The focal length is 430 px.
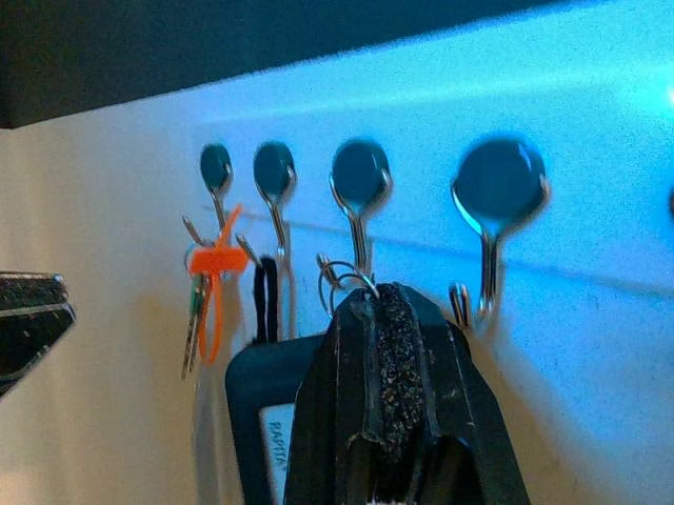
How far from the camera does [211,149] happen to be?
0.581ft

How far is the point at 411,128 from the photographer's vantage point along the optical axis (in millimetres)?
112

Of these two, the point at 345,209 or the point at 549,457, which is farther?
the point at 345,209

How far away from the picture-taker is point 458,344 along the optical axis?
0.268ft

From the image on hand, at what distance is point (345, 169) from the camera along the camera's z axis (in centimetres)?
12.4

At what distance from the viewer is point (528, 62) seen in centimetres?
9.1

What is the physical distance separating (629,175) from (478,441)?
55 mm

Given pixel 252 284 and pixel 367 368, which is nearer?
pixel 367 368

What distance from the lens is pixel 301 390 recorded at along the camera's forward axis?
7.8 cm

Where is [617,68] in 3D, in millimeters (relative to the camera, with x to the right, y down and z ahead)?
(52, -33, 79)

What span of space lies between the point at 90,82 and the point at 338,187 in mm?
273

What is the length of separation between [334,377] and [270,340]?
8.1 cm

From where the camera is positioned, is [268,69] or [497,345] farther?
[268,69]

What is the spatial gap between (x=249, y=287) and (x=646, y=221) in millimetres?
126

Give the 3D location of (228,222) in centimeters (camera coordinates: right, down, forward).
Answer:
(-4.3, -0.9, 17.2)

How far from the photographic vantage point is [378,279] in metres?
0.121

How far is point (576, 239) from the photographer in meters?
0.085

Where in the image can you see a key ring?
(343, 276)
